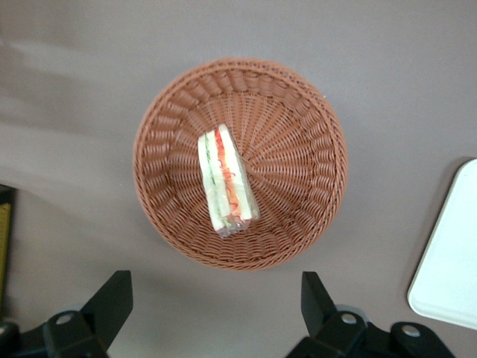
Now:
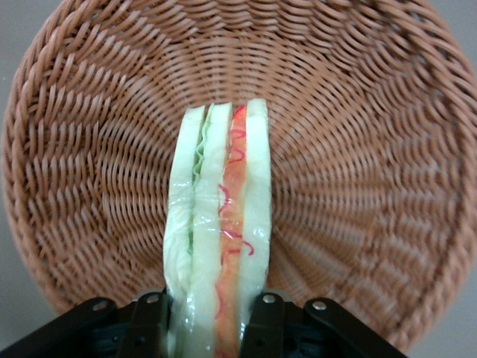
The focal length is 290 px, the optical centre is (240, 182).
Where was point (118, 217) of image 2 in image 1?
[187, 199]
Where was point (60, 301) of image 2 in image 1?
[176, 241]
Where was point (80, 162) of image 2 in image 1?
[163, 178]
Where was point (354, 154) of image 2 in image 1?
[287, 131]
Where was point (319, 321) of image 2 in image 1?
on the gripper
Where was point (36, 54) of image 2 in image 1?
[141, 135]
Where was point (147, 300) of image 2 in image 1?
on the gripper
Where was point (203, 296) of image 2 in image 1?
[234, 198]
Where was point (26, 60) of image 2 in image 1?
[137, 139]
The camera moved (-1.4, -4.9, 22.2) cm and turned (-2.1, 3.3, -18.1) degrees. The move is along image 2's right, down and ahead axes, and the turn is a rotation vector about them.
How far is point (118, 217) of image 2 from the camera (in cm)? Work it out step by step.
Match in image 1: (187, 199)
Lens distortion: small
With the camera's turn undone = (187, 199) rotated by (2.1, -3.3, 18.1) degrees = (169, 169)
Parallax in x = 169 - 118 = 51 px
Pixels from centre = 169 - 240 = -71 px
Depth = (focal length * move right - pixels from centre * move ahead) / parallax = (290 * (-1.4) - (-71) * 22.2) / 51 = (-406 - (-1576.2)) / 51 = 1170.2 / 51 = 22.9 cm
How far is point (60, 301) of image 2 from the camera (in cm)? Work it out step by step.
Match in image 1: (176, 241)
Lens distortion: small
With the camera's turn undone = (176, 241) rotated by (2.1, -3.3, 18.1) degrees = (145, 205)
Parallax in y = 205 - 301 = -96 px
Pixels from centre = 205 - 182 = 23 px
Depth = (focal length * move down - pixels from centre * move ahead) / parallax = (290 * (-4.9) - 23 * 22.2) / (-96) = (-1421 - 510.6) / (-96) = -1931.6 / (-96) = 20.1 cm
